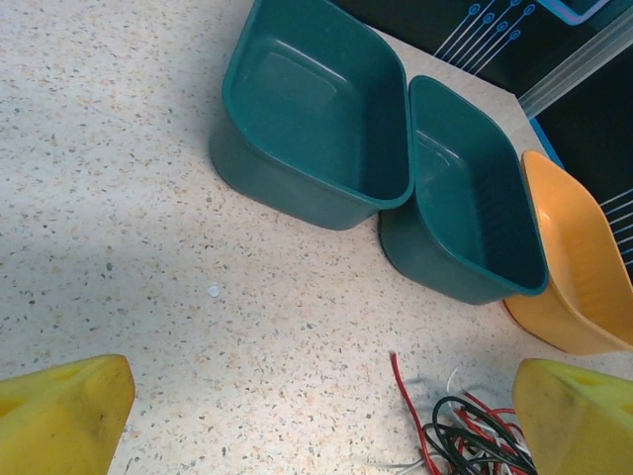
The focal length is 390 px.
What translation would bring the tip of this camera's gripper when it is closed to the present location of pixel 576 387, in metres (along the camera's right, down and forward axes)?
(0.049, -0.005, -0.020)

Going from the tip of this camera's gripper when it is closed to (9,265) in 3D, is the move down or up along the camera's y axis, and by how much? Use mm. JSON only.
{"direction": "up", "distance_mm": 19}

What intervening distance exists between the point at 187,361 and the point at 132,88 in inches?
8.32

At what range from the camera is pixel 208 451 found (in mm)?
207

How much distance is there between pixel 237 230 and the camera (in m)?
0.285

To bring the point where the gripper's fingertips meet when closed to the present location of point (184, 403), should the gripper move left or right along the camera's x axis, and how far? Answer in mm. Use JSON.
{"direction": "left", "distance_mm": 75}

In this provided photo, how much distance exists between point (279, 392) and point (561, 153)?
766mm

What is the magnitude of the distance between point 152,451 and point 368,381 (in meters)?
0.149

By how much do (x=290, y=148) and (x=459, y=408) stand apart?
0.849 feet

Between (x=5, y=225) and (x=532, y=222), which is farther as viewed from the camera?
(x=532, y=222)

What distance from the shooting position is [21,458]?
61mm

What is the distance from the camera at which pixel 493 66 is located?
0.703 m

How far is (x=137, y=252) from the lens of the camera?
239 mm

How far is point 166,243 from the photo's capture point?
0.251 meters

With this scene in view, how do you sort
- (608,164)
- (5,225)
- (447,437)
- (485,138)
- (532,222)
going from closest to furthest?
(5,225) < (447,437) < (532,222) < (485,138) < (608,164)

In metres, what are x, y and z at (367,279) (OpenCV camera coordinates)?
(0.043, 0.036, 0.327)

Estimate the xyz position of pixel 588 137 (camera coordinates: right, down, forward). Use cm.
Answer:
(51.0, -18.7, 71.3)

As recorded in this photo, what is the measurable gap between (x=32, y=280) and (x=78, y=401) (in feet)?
0.546

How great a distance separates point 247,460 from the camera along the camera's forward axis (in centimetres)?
21.5

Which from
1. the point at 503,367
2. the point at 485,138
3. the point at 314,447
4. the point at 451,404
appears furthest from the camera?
the point at 485,138

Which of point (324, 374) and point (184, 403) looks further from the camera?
point (324, 374)

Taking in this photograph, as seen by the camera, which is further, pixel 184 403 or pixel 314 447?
pixel 314 447

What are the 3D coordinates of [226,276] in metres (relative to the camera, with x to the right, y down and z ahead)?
(-0.061, 0.027, 0.262)

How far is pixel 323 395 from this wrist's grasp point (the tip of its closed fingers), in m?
0.179

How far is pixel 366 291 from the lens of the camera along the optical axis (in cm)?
32.0

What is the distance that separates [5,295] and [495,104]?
0.738m

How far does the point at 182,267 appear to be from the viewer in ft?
0.818
